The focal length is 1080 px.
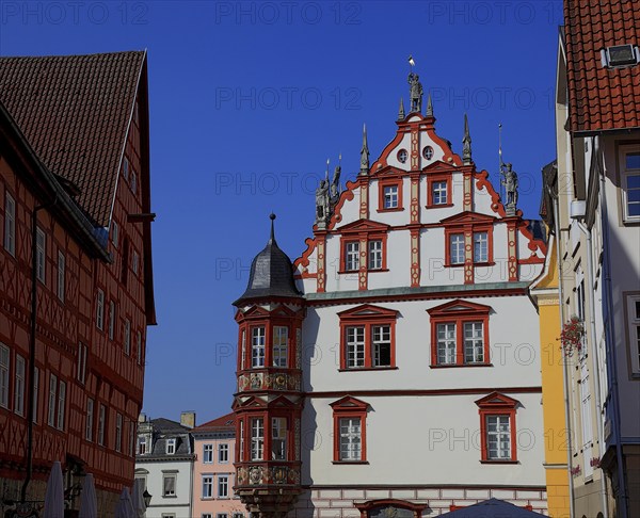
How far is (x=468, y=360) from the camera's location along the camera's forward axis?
34.2 metres

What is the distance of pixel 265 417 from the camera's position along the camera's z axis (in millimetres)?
34625

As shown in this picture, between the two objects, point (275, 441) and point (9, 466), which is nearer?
point (9, 466)

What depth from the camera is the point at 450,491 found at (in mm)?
33281

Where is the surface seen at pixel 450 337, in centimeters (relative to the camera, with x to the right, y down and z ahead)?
(418, 251, 3453)

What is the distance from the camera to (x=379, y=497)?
111 feet

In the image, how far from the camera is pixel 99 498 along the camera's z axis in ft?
83.3

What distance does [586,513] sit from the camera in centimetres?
2133

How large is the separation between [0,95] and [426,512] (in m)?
17.6

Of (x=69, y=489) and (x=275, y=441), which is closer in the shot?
(x=69, y=489)

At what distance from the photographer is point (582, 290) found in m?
20.9

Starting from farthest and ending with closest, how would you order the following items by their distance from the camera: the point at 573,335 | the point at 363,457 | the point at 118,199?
the point at 363,457 > the point at 118,199 > the point at 573,335

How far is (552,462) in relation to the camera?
28.3 meters

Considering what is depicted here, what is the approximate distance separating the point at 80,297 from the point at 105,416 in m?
4.06

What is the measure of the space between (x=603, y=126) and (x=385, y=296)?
1926 centimetres

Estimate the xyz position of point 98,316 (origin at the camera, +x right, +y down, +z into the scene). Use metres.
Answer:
(-5.17, 1.33, 25.17)

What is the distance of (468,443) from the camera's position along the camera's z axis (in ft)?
110

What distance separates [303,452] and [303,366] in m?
2.82

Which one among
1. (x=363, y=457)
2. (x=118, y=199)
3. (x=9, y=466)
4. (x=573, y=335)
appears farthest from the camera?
(x=363, y=457)

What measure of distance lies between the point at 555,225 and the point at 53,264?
11.6 metres

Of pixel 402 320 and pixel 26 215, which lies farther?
pixel 402 320

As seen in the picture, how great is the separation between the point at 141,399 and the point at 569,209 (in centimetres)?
1422

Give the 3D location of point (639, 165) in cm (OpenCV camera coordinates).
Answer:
(487, -142, 1645)
